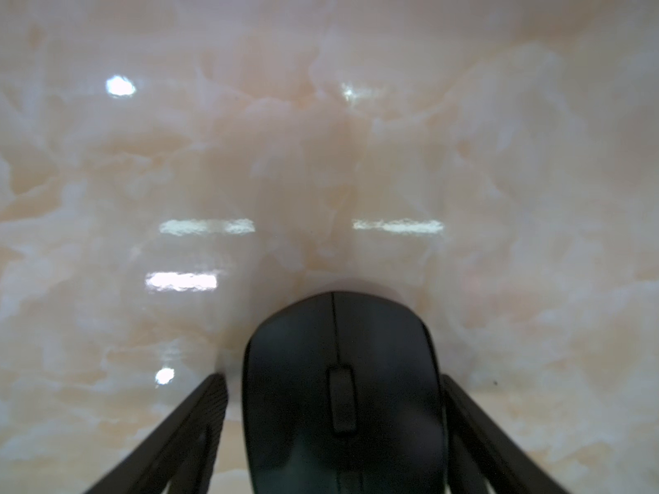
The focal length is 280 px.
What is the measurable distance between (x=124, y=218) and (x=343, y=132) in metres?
0.066

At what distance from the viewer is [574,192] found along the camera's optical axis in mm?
81

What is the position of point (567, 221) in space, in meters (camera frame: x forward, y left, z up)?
(0.084, -0.072, 0.007)

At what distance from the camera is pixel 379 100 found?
2.78 inches

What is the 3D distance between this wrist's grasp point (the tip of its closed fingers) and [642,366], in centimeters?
11.6

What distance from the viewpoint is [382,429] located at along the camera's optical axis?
0.076 meters

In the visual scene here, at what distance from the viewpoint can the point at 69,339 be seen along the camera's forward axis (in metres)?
0.091

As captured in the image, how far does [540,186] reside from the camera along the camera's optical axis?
0.262ft

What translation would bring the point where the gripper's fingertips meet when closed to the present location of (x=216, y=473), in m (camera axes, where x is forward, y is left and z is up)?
(0.017, 0.046, -0.037)

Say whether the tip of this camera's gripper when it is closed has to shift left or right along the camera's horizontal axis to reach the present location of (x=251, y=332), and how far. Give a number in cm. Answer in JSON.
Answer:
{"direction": "left", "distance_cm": 2.6}

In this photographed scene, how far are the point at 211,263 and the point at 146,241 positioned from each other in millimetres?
19

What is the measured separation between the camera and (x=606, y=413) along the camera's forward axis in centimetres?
11.1

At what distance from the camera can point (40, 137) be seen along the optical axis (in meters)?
0.070

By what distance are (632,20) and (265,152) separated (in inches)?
3.83

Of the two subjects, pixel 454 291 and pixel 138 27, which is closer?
pixel 138 27

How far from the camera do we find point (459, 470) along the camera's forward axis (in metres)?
0.082

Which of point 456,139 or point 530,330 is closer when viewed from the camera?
point 456,139

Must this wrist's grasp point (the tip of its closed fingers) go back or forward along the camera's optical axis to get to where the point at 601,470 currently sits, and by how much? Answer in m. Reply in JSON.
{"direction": "forward", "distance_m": 0.025}

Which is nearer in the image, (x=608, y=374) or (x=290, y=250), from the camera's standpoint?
(x=290, y=250)

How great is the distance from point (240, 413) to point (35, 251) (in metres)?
0.081

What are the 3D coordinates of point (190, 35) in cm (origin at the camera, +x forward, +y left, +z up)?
(6.4, 3.3, 4.7)

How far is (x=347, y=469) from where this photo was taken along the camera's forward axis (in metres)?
0.074

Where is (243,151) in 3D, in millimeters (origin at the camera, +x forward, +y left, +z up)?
(73, 23, 24)

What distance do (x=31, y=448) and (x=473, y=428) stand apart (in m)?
0.155

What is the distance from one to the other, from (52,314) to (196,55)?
0.087 metres
